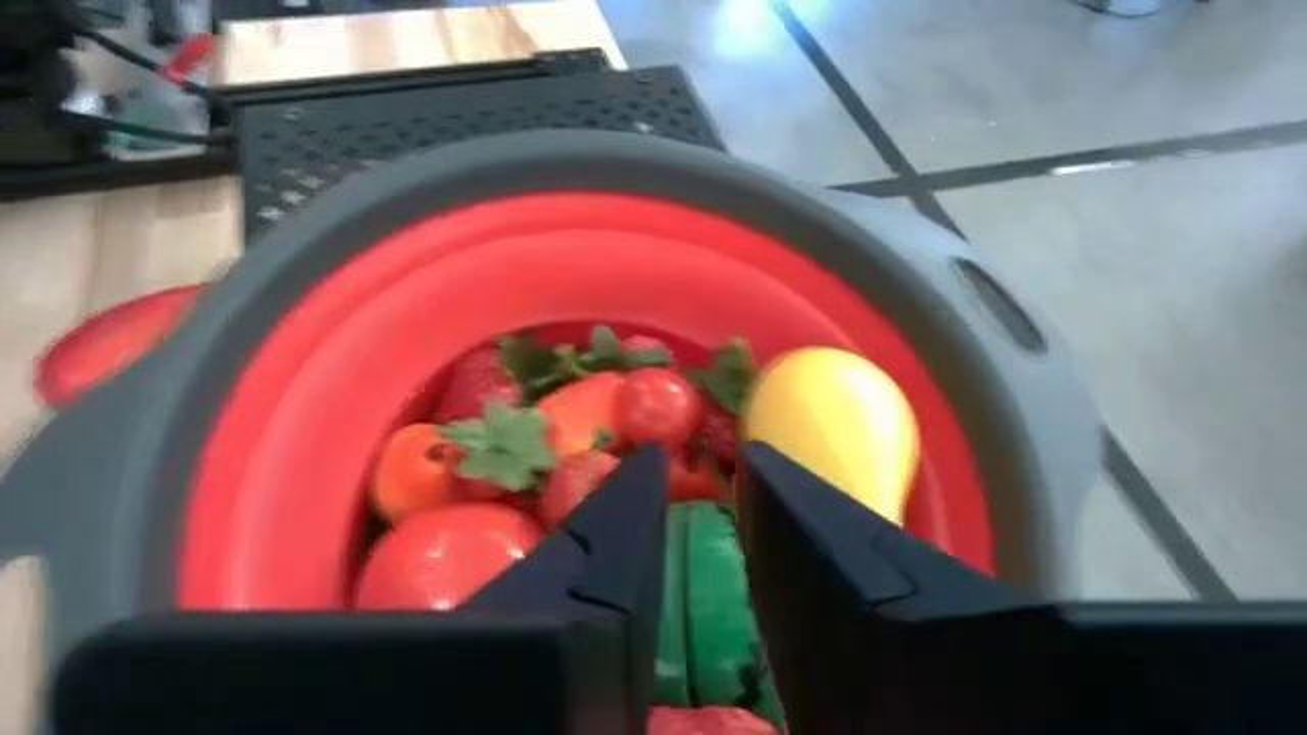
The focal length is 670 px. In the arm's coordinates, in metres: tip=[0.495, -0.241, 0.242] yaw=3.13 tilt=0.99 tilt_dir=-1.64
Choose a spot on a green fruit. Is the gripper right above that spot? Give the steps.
Green fruit: at (707, 593)
Spot straight below the gripper: (680, 569)
Offset right in the picture ~ 0.005 m
Offset up in the picture ~ -0.005 m
Picture right, in the arm's axes = (cos(yaw), sin(yaw)) = (cos(3.13), sin(3.13)) = (-1.000, 0.012)
Picture up, in the arm's axes = (-sin(yaw), cos(yaw)) = (-0.012, -1.000)
Move = offset right * picture right + offset up * picture up = 0.005 * (-1.000, 0.012) + (-0.005) * (-0.012, -1.000) = (-0.005, 0.005) m
Target = tip + move = (0.495, -0.241) + (-0.005, 0.005) = (0.490, -0.236) m
Distance to move = sqrt((-0.005)**2 + 0.005**2) = 0.007 m
Lined up (within 0.02 m)? 0.007 < 0.02, so yes
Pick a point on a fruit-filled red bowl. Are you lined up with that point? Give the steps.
Fruit-filled red bowl: at (307, 388)
Spot straight below the gripper: (680, 569)
Offset right in the picture ~ -0.095 m
Offset up in the picture ~ 0.045 m
Picture right, in the arm's axes = (cos(yaw), sin(yaw)) = (cos(3.13), sin(3.13)) = (-1.000, 0.012)
Picture up, in the arm's axes = (-sin(yaw), cos(yaw)) = (-0.012, -1.000)
Move = offset right * picture right + offset up * picture up = -0.095 * (-1.000, 0.012) + 0.045 * (-0.012, -1.000) = (0.094, -0.046) m
Target = tip + move = (0.495, -0.241) + (0.094, -0.046) = (0.589, -0.287) m
Distance to move = sqrt(0.094**2 + (-0.046)**2) = 0.105 m
Lined up (within 0.02 m)? 0.105 >= 0.02, so no
